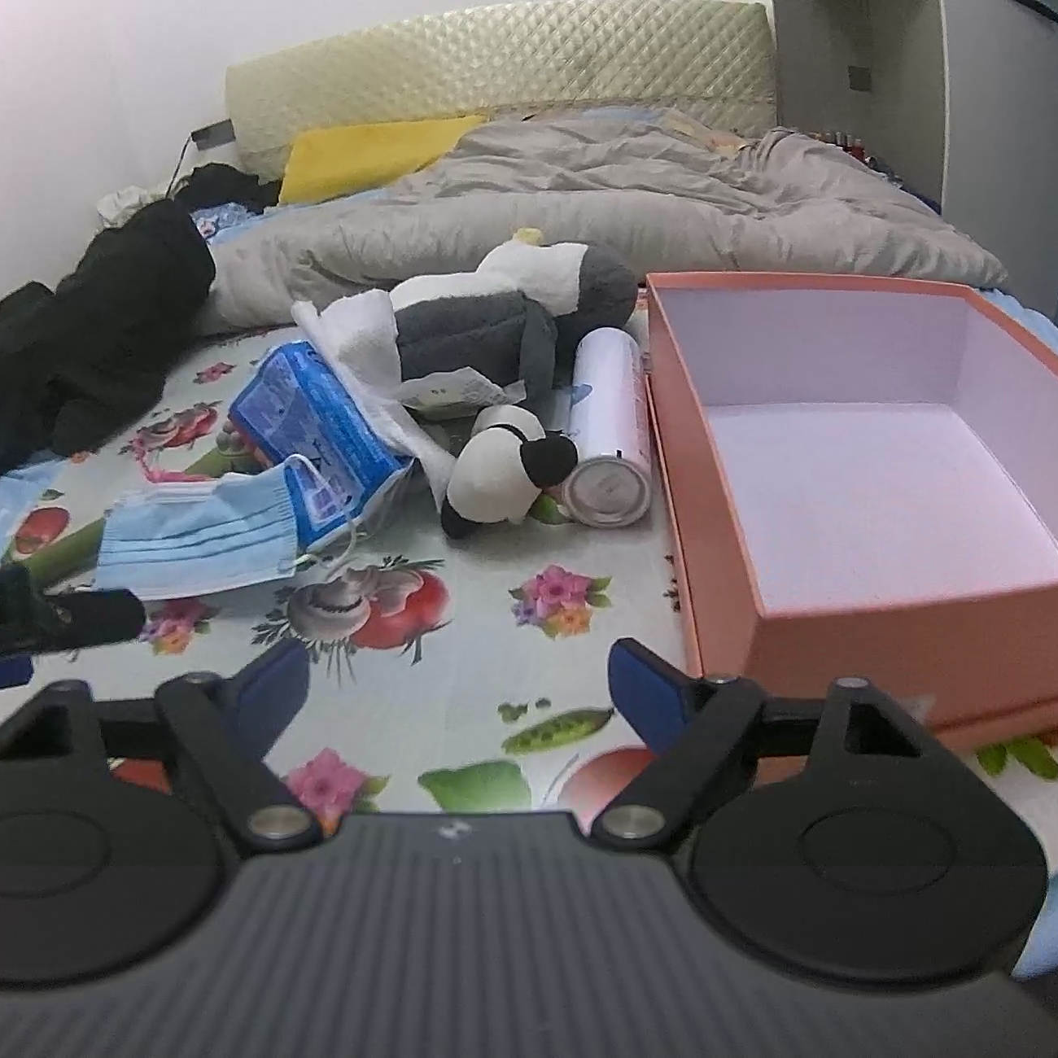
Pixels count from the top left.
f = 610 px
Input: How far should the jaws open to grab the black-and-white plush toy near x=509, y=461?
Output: It's about 5.5 centimetres across.
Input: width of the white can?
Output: Approximately 5.5 centimetres.
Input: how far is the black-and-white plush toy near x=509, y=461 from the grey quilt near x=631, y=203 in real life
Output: Roughly 50.6 centimetres in a straight line.
